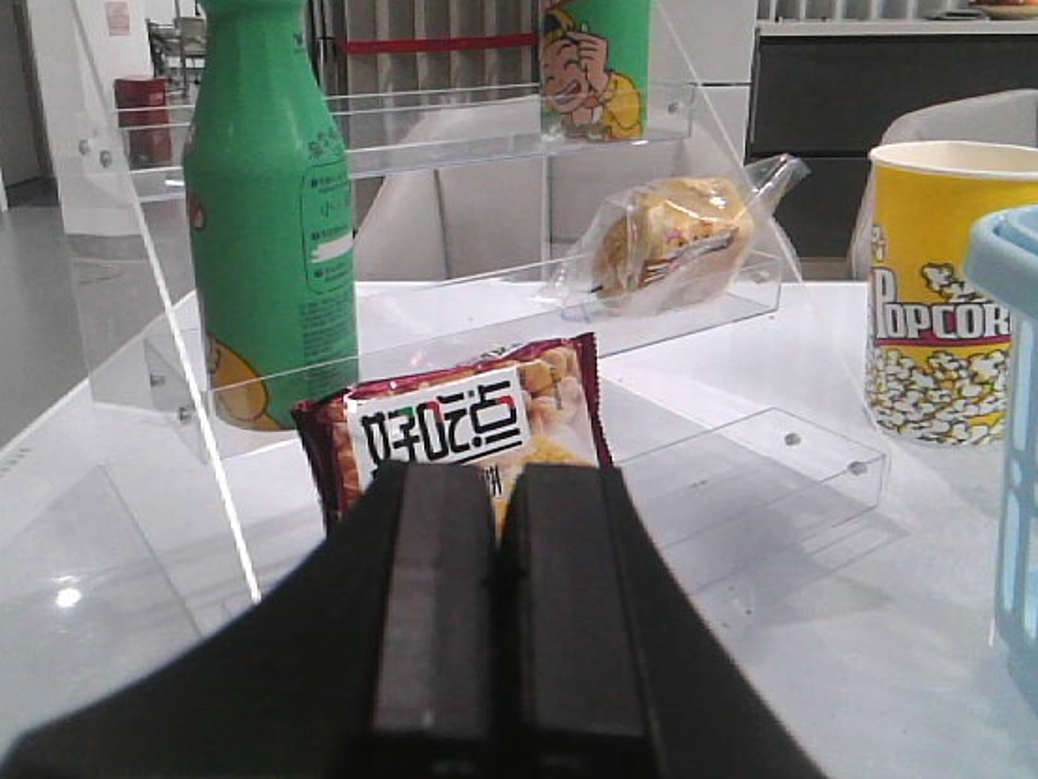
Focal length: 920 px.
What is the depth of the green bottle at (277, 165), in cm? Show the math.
Physical size ≈ 6.2 cm
Opposite edges: (185, 175), (346, 159)
Apparent size = √((346 - 185)² + (175 - 159)²) = 162 px
Distance from the camera = focal length · physical size / apparent size = 920 · 6.2 / 162 = 35.2 cm
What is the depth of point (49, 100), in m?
0.461
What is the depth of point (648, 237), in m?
0.475
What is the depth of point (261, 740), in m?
0.063
